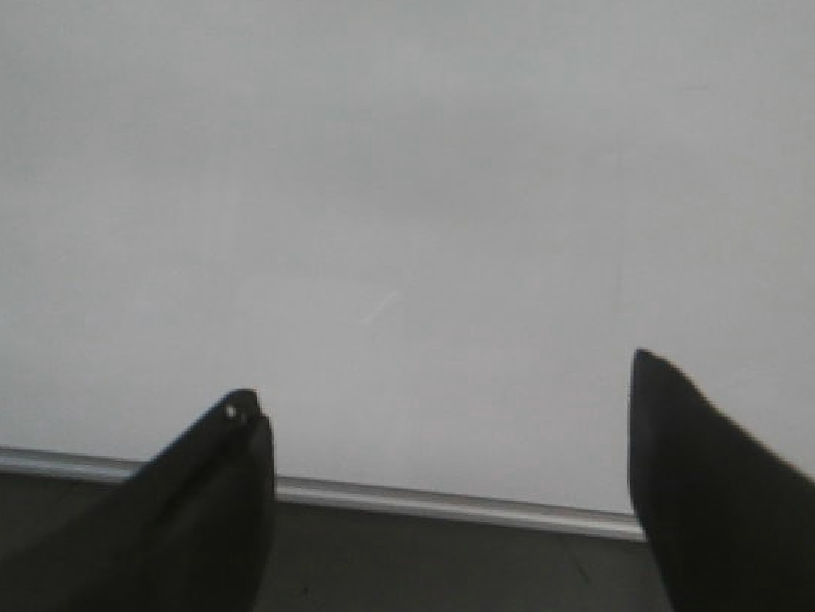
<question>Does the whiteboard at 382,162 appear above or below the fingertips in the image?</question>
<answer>Above.</answer>
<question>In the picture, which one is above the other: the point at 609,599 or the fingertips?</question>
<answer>The fingertips.</answer>
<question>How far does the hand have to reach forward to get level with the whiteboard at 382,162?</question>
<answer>23.5 cm.</answer>
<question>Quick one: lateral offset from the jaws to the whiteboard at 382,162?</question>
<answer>3.2 cm to the left.</answer>
